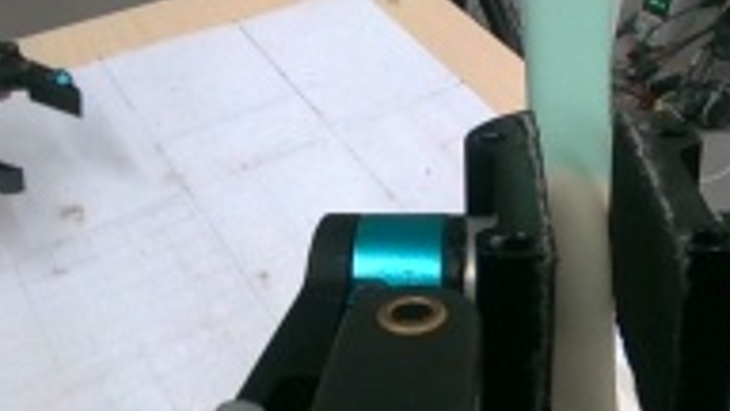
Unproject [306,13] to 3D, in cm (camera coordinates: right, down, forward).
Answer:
(-5.6, -19.2, 83.3)

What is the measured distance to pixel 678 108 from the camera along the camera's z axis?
168.5 cm

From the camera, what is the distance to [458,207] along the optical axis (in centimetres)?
63.4

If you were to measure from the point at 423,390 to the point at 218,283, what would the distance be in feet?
1.79

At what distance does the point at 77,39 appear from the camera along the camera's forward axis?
0.83m

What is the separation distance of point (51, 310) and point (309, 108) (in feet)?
0.85

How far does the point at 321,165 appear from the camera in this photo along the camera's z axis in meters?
0.67

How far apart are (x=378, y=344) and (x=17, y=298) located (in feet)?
1.89

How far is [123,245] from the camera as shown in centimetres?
62.2

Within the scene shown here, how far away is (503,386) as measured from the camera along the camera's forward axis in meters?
0.08

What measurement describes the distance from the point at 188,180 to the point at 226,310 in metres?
0.13

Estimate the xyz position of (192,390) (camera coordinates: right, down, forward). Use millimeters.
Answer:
(-102, 112, 535)

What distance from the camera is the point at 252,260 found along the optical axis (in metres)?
0.60

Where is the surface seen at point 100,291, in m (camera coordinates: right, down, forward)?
(-0.174, 0.056, 0.593)

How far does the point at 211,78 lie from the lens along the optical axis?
2.495ft

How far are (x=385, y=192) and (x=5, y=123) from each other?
32.1 centimetres

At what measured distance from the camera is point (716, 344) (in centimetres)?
7.3
